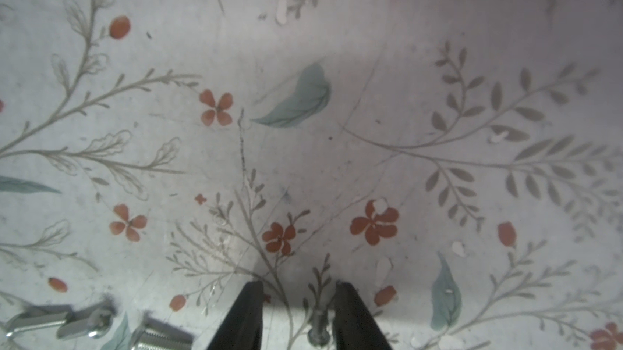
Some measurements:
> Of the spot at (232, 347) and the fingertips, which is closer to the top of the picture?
The fingertips are nearer the top of the picture than the spot at (232, 347).
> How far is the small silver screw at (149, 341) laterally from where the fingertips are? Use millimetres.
It's 61 mm to the left.
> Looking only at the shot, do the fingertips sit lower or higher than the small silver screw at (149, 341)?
The fingertips are higher in the shot.
